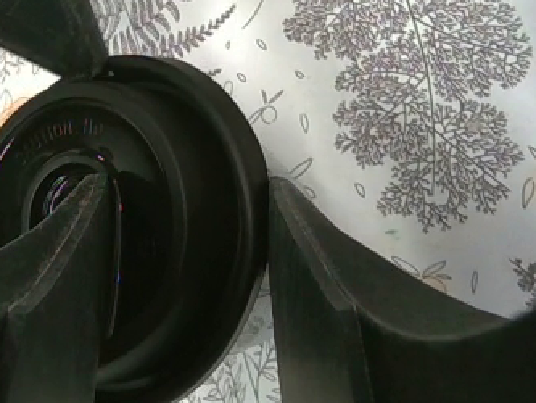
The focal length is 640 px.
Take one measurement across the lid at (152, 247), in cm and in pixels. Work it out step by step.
Actual span ≈ 7.9 cm
Endpoints: (25, 103), (233, 339)
Span in pixels = sqrt((233 - 25)^2 + (339 - 103)^2) = 315 px
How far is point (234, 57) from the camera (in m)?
0.261
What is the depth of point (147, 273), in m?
0.135
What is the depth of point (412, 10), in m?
0.232
